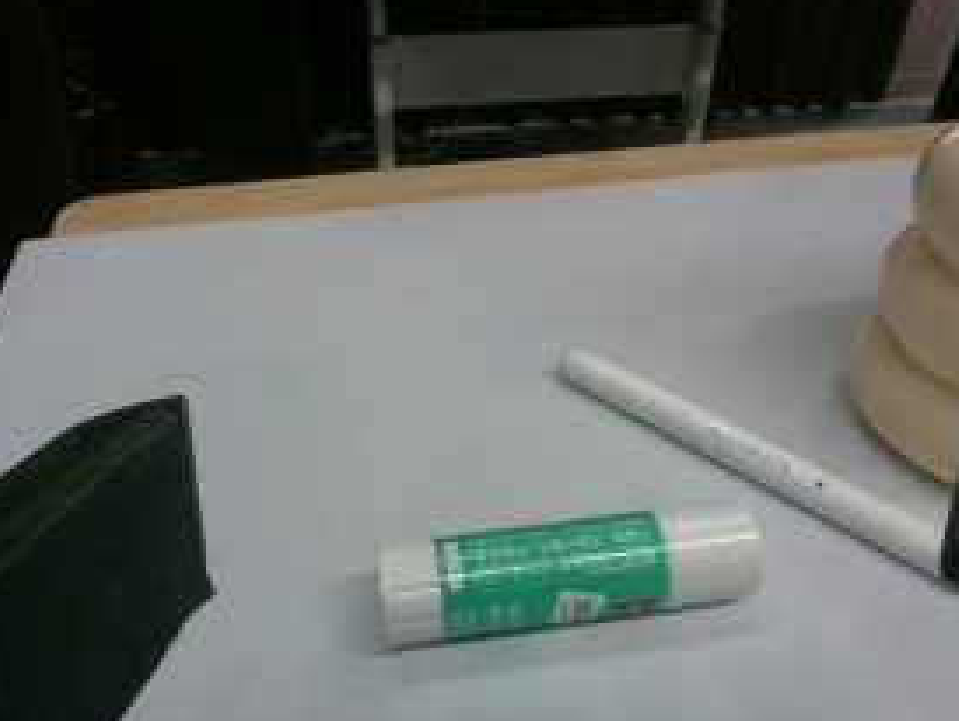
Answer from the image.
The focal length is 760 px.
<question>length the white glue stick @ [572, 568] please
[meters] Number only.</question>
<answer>0.097</answer>
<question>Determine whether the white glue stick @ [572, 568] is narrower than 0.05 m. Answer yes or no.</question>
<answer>yes</answer>
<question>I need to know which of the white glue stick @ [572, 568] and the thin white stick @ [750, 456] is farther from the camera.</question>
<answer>thin white stick</answer>
